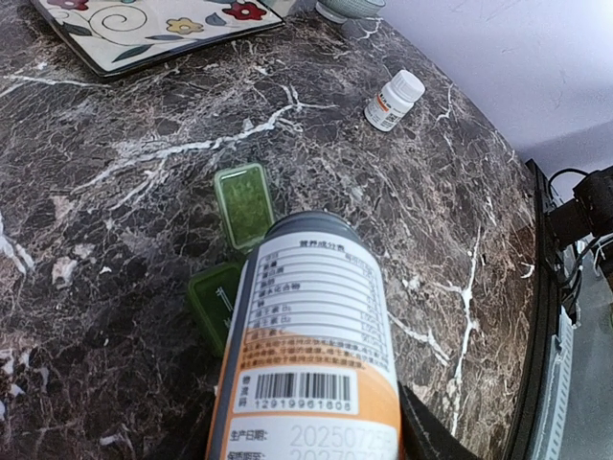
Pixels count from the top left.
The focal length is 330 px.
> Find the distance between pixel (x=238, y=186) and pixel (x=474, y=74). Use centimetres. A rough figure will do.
My estimate is 60 cm.
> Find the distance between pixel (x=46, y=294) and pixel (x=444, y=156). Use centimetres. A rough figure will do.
My estimate is 38 cm.
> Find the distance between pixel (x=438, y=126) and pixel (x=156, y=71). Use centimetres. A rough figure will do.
My estimate is 33 cm.
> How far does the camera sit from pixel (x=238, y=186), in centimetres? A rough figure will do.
I'd estimate 16 cm.
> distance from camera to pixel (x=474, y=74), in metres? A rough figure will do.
0.53 m.
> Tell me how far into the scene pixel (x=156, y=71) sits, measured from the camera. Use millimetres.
Maybe 211 mm.
